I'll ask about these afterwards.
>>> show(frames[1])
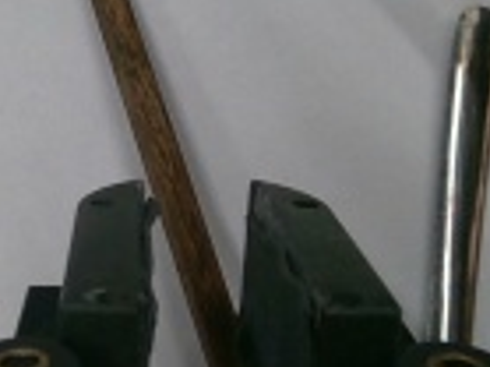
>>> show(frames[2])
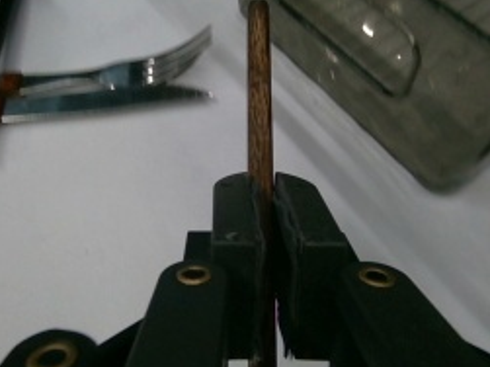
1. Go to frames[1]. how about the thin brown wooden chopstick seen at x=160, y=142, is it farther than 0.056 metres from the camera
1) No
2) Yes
2
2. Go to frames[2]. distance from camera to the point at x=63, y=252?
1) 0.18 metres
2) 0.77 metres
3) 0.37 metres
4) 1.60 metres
1
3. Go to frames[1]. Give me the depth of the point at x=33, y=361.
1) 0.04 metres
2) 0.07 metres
2
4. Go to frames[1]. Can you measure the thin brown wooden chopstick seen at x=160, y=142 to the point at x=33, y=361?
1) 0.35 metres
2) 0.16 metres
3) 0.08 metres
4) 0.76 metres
3
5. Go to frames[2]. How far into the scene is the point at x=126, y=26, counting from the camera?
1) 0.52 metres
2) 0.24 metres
2
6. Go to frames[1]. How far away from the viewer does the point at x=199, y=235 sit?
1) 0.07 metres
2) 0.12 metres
2
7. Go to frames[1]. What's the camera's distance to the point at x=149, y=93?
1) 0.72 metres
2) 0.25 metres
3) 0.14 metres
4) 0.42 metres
3
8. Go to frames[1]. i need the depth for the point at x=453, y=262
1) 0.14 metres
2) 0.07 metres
1
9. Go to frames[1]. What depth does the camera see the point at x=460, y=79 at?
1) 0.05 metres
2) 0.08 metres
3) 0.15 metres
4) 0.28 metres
3
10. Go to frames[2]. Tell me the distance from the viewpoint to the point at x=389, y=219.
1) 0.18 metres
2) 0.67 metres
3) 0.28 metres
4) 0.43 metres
1
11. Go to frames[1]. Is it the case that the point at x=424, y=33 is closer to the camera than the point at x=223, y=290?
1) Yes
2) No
2
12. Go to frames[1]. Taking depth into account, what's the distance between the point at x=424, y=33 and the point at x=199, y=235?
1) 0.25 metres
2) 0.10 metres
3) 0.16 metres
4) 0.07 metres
4
